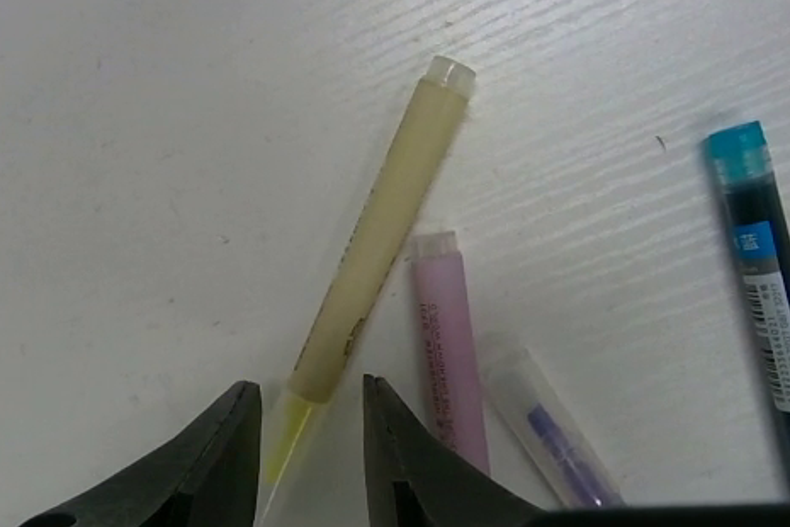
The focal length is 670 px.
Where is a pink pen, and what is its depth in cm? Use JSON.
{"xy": [445, 349], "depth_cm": 14.8}
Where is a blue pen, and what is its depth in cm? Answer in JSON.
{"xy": [782, 339], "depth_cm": 13.3}
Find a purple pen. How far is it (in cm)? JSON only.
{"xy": [554, 441], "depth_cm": 15.0}
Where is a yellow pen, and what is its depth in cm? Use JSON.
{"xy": [374, 245], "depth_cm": 14.7}
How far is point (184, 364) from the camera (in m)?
0.171
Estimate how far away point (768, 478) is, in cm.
14.6
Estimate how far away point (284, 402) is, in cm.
16.5
